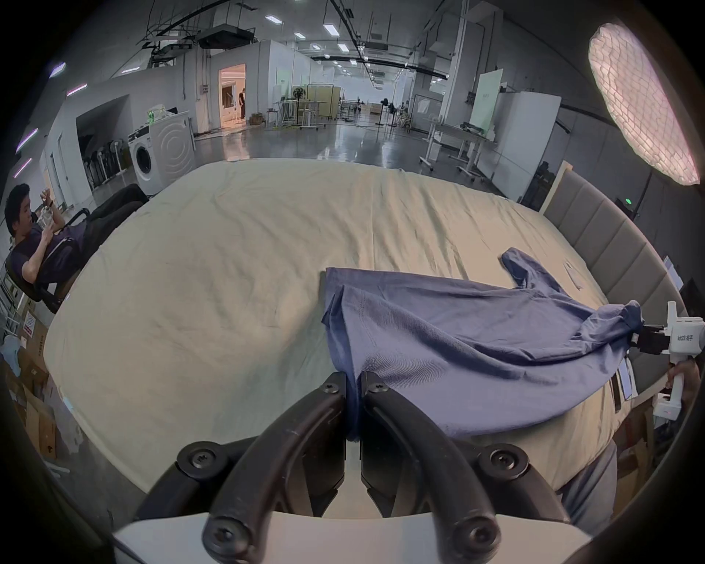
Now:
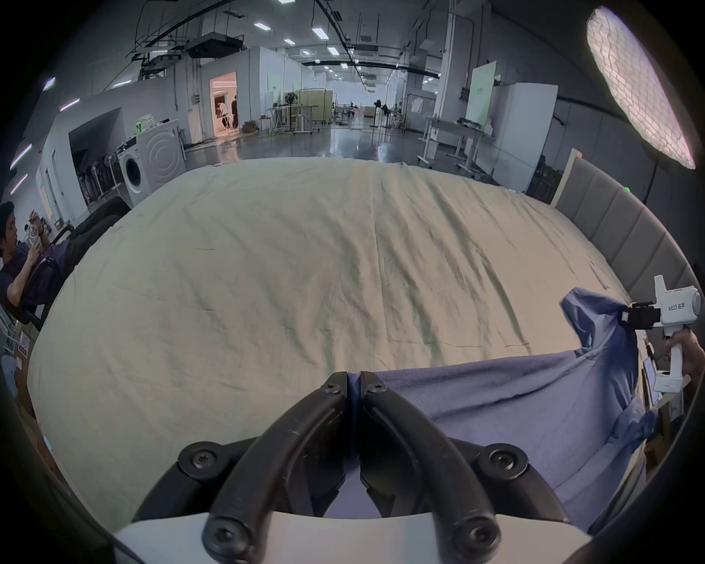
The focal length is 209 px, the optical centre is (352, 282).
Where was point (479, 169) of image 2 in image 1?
[480, 172]
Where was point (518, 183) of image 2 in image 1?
[515, 188]
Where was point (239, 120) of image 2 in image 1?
[246, 112]
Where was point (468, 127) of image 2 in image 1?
[471, 132]
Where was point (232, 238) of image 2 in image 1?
[261, 228]
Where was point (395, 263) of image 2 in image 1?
[385, 254]
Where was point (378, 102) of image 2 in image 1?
[385, 101]
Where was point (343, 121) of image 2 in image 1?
[349, 117]
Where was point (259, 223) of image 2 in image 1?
[282, 218]
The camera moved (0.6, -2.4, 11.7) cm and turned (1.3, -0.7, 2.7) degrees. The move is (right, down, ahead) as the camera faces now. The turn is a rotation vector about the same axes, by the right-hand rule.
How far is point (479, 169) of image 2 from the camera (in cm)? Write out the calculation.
Match in image 1: (480, 172)
Lens distortion: too large to triangulate
Estimated depth: about 304.3 cm
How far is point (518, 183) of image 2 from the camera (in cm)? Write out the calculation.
Match in image 1: (515, 188)
Lens distortion: too large to triangulate
Estimated depth: about 200.8 cm
